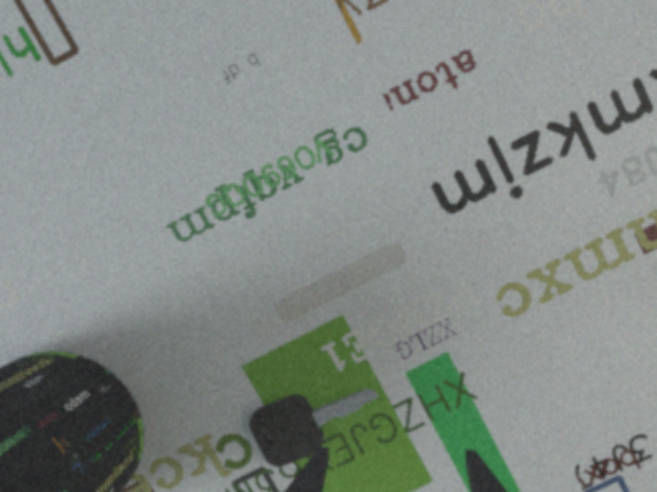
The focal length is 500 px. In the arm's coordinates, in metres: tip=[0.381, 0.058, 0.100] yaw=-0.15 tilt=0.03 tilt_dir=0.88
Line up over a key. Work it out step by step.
Key: at (298, 425)
Where the gripper would land: (393, 349)
Offset right in the image ≈ -0.037 m
Offset up in the image ≈ -0.031 m
Image right, in the arm's axes = (cos(yaw), sin(yaw)) = (cos(-0.15), sin(-0.15)) = (0.989, -0.149)
Image up, in the arm's axes = (-sin(yaw), cos(yaw)) = (0.149, 0.989)
Move = offset right × image right + offset up × image up = -0.037 × (0.989, -0.149) + (-0.031) × (0.149, 0.989) = (-0.041, -0.025) m
New position = tip + move = (0.381, 0.058) + (-0.041, -0.025) = (0.340, 0.033) m
Distance to move = √((-0.041)² + (-0.025)²) = 0.048 m
Already lined up (within 0.02 m)? 0.048 ≥ 0.02, so no
